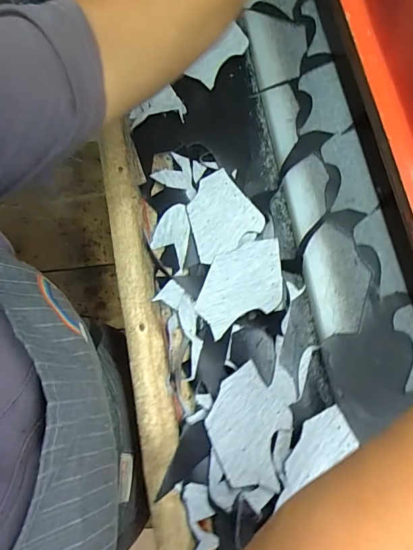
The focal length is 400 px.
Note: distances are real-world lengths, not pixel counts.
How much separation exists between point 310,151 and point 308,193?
0.058 meters

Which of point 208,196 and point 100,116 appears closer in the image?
point 100,116

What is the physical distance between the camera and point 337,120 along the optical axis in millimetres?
533

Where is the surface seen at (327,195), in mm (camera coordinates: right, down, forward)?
(155, -101, 515)

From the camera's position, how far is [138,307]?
0.463 meters

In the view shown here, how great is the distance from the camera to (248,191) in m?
0.539

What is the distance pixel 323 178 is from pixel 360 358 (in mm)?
231

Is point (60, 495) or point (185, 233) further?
point (185, 233)

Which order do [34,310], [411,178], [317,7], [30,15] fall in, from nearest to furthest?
[34,310]
[30,15]
[411,178]
[317,7]

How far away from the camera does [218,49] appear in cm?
59.2

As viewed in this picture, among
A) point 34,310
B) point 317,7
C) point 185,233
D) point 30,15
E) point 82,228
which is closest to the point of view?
point 34,310

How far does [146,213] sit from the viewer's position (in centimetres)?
52.4

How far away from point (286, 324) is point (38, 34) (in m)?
0.372

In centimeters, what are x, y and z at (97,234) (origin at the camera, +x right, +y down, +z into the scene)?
(-37.8, -14.2, 140.1)

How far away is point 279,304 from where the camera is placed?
18.73 inches

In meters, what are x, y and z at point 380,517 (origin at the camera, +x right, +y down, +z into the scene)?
(0.098, 0.136, 0.226)

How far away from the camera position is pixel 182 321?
0.482 m

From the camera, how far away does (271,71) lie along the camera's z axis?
0.564m

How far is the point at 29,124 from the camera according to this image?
0.304 metres

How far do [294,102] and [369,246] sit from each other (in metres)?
0.219

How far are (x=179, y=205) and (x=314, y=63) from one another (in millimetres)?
280

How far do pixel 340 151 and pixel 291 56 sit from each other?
0.513ft

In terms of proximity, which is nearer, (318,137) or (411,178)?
(411,178)
